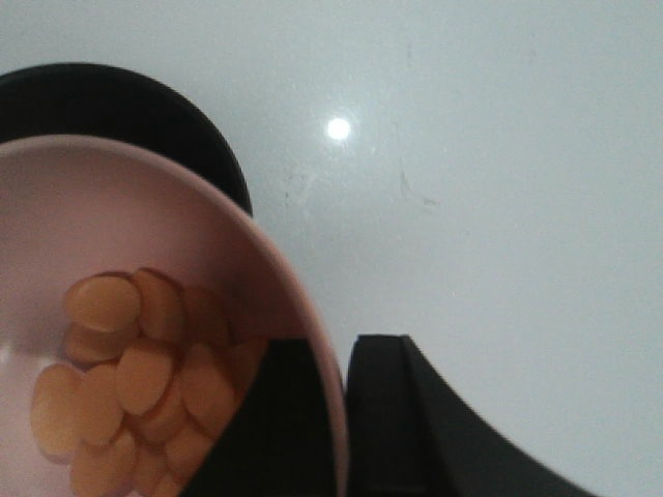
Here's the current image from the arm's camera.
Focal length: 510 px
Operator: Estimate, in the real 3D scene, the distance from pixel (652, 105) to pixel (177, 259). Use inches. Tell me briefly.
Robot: That's roughly 13.5 inches.
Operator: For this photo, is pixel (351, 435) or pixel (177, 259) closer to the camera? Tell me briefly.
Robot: Pixel (351, 435), it seems.
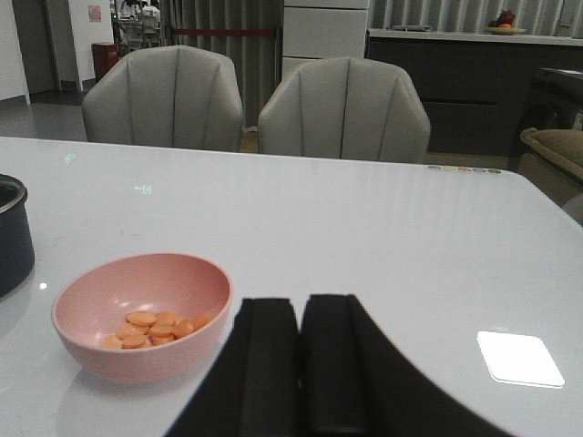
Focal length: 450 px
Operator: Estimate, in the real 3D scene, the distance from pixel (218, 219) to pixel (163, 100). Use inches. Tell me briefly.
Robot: That's roughly 34.7 inches.
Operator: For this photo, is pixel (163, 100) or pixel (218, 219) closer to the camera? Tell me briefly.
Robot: Pixel (218, 219), it seems.
